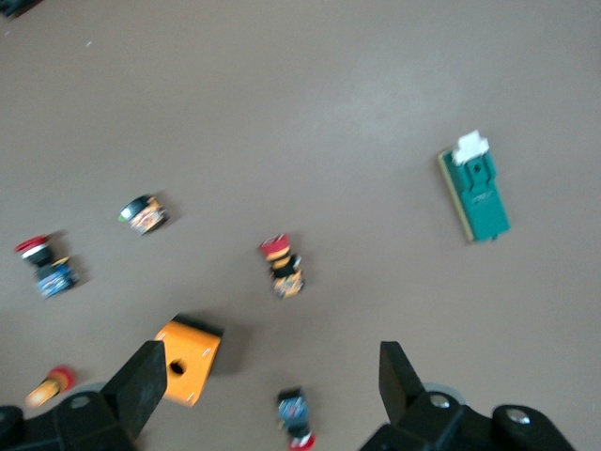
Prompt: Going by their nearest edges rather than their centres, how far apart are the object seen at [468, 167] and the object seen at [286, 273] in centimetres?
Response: 20.6

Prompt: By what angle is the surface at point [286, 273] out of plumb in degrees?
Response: 88

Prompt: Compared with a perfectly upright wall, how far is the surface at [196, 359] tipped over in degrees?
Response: 89

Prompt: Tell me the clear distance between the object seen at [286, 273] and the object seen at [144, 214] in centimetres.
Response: 12.9

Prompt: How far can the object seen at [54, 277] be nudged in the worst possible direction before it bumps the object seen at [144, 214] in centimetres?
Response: 8.7

